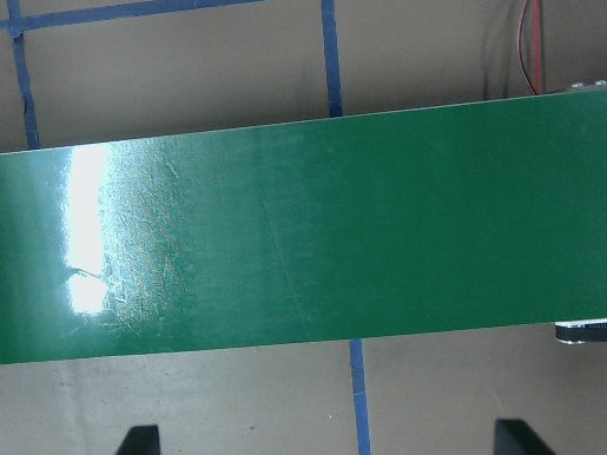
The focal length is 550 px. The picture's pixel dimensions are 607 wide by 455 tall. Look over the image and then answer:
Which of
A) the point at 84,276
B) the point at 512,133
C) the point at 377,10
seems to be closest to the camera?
the point at 512,133

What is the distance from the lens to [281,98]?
0.419 metres

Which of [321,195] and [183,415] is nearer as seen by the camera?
[321,195]

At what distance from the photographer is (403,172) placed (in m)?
0.354

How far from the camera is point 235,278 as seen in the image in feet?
1.206

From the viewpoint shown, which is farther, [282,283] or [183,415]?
[183,415]

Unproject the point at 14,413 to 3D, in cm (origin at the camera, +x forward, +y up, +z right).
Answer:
(46.6, -16.3, -25.3)

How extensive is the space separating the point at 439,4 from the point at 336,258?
204mm

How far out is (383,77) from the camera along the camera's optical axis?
0.415 meters

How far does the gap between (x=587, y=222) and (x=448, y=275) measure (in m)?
0.094

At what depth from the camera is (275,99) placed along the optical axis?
42.0cm

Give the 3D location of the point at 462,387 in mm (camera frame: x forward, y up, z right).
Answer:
(452, -131, 131)

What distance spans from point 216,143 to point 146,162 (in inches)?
1.90

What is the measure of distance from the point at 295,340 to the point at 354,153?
13.1 cm

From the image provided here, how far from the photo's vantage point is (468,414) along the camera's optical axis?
45.6 cm

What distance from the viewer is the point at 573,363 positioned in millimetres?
447

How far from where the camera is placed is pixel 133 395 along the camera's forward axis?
462 mm

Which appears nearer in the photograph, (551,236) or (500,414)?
(551,236)

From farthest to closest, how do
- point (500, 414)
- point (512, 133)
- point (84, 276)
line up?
point (500, 414)
point (84, 276)
point (512, 133)

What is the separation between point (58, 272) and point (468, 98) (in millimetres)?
322

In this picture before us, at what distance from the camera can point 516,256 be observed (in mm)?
361

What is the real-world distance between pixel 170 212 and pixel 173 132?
0.091 meters

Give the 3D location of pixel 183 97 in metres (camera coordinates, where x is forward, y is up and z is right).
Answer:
(0.421, 0.101, -0.093)
